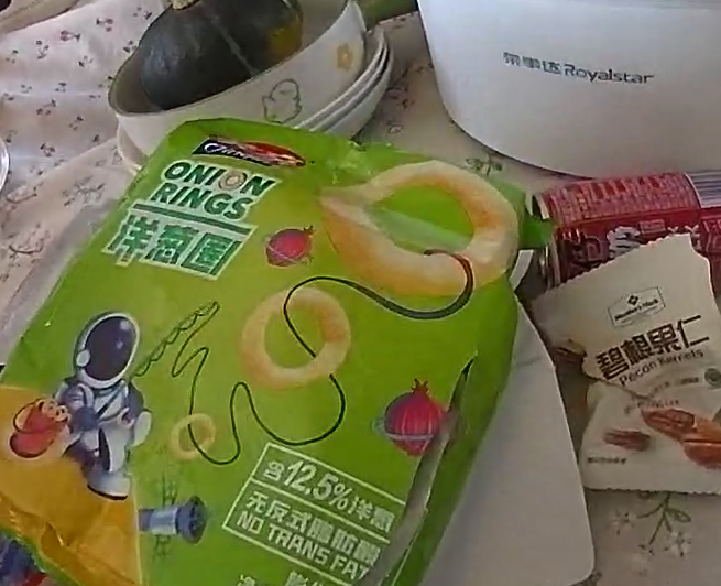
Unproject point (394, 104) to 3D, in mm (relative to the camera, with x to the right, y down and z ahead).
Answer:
(18, -120, 416)

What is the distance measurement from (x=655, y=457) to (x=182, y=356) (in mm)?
154

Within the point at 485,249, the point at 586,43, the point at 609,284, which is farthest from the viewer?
the point at 586,43

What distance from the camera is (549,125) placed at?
30.1cm

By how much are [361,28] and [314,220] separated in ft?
0.73

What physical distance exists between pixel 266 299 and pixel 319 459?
0.05 metres

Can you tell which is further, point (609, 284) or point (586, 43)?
point (586, 43)

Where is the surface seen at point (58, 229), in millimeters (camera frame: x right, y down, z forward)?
(-209, -54, 442)

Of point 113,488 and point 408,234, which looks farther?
point 408,234

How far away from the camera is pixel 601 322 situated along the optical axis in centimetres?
23.1

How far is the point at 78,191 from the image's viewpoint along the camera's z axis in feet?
1.54

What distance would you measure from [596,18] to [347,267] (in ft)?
0.51

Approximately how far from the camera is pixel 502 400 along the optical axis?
7.67 inches

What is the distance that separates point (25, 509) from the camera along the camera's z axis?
0.528 ft

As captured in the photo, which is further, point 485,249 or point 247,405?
point 485,249

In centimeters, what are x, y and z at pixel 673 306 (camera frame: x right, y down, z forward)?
(10.6, 0.1, 21.6)

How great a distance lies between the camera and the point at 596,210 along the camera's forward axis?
0.805ft

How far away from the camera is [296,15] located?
1.184 ft

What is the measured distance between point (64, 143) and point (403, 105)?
0.31 m

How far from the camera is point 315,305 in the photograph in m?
0.18

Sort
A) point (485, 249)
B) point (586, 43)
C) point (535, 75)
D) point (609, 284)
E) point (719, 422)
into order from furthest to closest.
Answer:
point (535, 75)
point (586, 43)
point (609, 284)
point (719, 422)
point (485, 249)

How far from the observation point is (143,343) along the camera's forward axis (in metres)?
0.19

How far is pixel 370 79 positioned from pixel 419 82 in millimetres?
71
